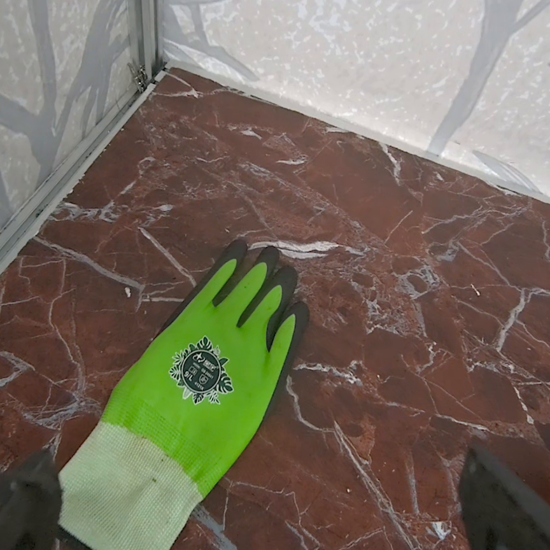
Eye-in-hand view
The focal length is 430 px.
How wide is the green glove, for grasping purposes? Give it in centimeters. A rough figure will do. Answer in JSON. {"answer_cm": 9}
